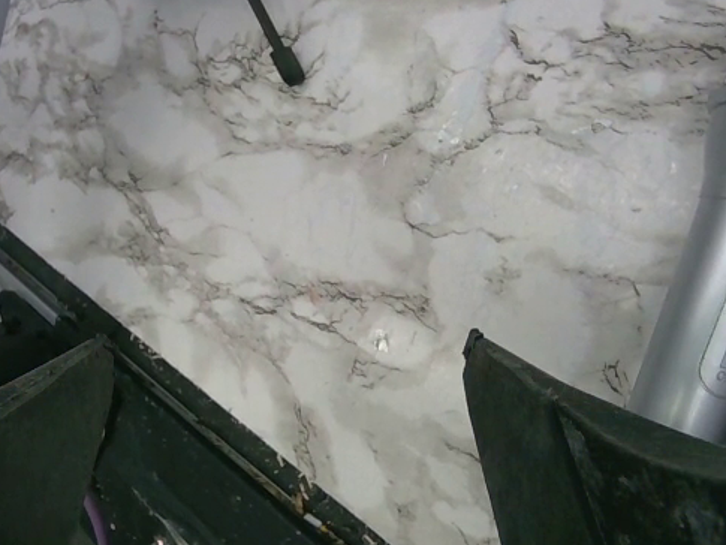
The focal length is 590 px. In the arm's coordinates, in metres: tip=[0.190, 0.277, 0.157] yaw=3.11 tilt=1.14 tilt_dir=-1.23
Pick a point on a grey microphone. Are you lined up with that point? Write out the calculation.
Grey microphone: at (720, 315)
Spot straight below the gripper: (495, 354)
Gap right in the picture ≈ 0.087 m
Gap up in the picture ≈ 0.011 m
Picture right, in the arm's axes = (cos(yaw), sin(yaw)) = (cos(3.11), sin(3.11)) = (-1.000, 0.032)
Picture up, in the arm's axes = (-sin(yaw), cos(yaw)) = (-0.032, -1.000)
Move = gap right × picture right + gap up × picture up = 0.087 × (-1.000, 0.032) + 0.011 × (-0.032, -1.000) = (-0.087, -0.008) m
Target = tip + move = (0.190, 0.277) + (-0.087, -0.008) = (0.103, 0.269) m
Distance to move = √((-0.087)² + (-0.008)²) = 0.087 m
Lined up (within 0.02 m)? 0.087 ≥ 0.02, so no
